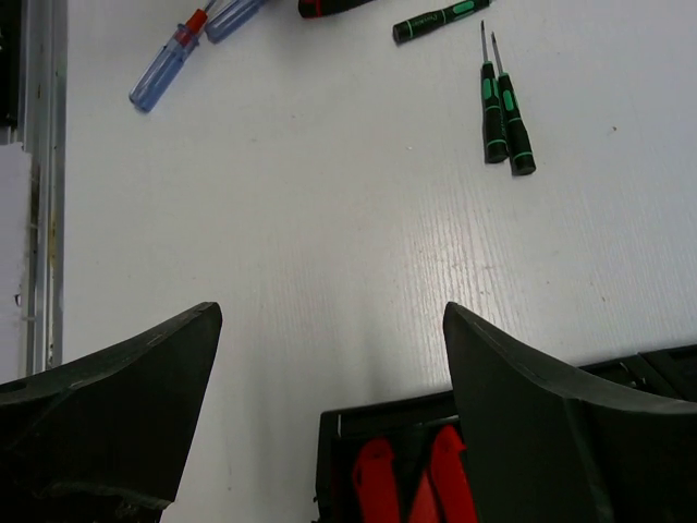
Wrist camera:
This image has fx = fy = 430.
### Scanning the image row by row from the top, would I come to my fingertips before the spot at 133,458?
yes

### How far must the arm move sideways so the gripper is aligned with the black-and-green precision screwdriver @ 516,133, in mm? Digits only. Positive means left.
-150

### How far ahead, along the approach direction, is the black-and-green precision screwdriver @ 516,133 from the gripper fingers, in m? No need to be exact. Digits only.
0.24

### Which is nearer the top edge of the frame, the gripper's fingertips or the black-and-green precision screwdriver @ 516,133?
the black-and-green precision screwdriver @ 516,133

